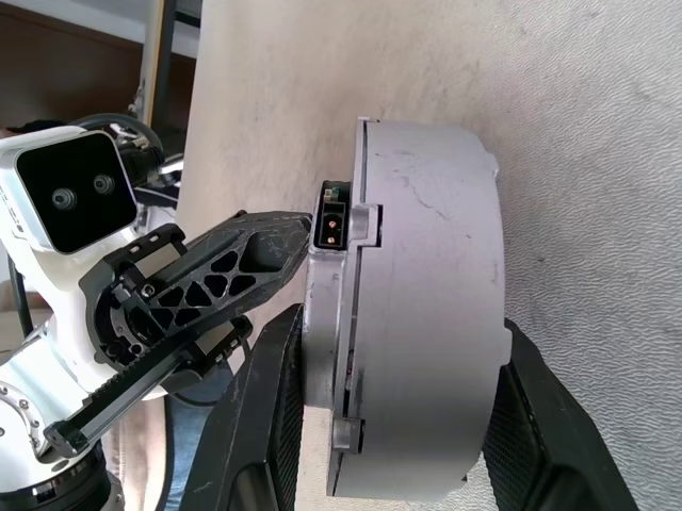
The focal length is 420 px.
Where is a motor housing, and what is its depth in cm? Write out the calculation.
Position in the image: (415, 309)
Edges: (305, 304), (503, 318)
Size in pixels = sqrt((503 - 305)^2 + (318 - 304)^2) = 198 px
Actual size ≈ 3.5 cm
Distance from the camera = focal length * actual size / size in pixels = 420 * 3.5 / 198 = 7.4 cm
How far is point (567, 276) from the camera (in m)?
0.11
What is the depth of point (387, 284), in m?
0.07
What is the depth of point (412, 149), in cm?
8.6
